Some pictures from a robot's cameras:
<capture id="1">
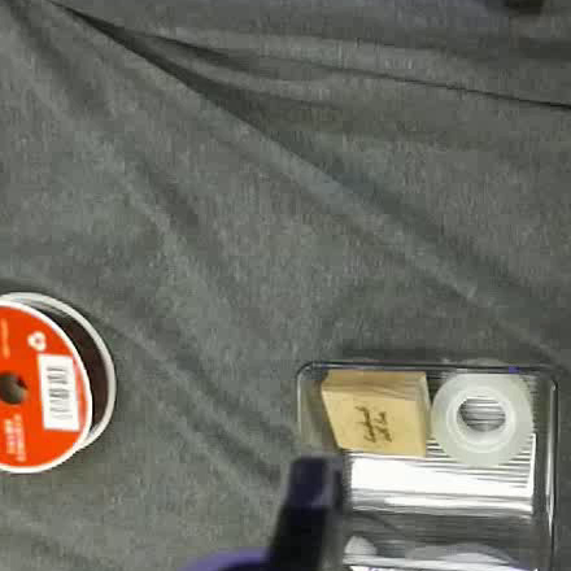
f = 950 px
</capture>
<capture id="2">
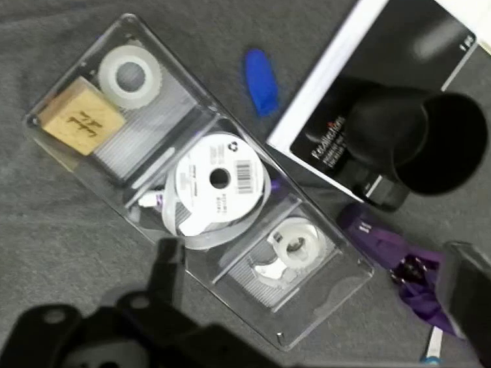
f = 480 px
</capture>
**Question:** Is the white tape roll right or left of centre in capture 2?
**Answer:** left

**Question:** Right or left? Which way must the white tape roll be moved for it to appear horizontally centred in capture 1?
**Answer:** left

